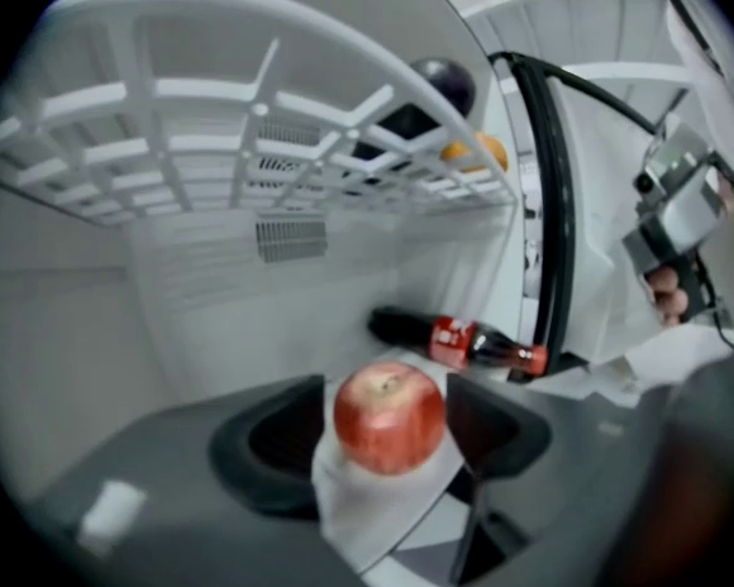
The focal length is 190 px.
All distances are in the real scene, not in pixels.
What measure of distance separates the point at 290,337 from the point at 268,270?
0.08 m

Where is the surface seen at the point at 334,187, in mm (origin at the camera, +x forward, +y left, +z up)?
(117, 23, 71)

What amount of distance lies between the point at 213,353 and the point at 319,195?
0.19 m

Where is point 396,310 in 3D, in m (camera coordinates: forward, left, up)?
(0.284, -0.044, -0.026)

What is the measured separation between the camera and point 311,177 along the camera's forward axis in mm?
98

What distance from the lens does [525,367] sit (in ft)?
0.51

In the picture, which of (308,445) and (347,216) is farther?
(347,216)

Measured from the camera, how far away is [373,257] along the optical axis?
0.30 m

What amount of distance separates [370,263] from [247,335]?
0.20m

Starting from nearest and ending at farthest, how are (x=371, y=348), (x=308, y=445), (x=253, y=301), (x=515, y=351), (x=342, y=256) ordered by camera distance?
(x=308, y=445) → (x=515, y=351) → (x=253, y=301) → (x=342, y=256) → (x=371, y=348)

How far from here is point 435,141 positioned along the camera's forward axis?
0.211 feet

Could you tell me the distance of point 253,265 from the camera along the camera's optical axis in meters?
0.19

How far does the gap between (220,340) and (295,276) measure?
0.359 ft

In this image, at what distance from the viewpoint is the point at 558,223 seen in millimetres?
146

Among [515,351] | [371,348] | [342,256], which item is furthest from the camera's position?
[371,348]

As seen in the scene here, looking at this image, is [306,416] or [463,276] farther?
[463,276]

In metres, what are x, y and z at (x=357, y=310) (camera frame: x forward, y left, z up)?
(0.290, 0.015, -0.026)

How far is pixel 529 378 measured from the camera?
0.19 meters

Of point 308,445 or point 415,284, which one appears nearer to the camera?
point 308,445

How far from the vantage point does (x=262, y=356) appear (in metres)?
0.20

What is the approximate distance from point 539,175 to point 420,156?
0.19 metres

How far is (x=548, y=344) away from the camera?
181mm

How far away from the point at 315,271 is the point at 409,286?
0.16m
